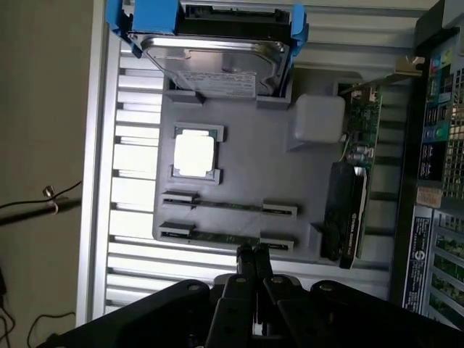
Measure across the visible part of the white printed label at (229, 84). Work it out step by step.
True size ≈ 6.2 cm
Edge pixels: (186, 82), (255, 86)
Apparent size = √((255 − 186)² + (86 − 82)²) = 69 px
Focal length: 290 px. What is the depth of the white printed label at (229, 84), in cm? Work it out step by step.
Distance from the camera = focal length × true size / apparent size = 290 × 6.2 / 69 = 26.1 cm
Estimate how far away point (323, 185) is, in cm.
30.9
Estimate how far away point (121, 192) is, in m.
0.339
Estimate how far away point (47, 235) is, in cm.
125.6
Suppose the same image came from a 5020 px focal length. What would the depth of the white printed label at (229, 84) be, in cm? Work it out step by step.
Distance from the camera = focal length × true size / apparent size = 5020 × 6.2 / 69 = 451.1 cm
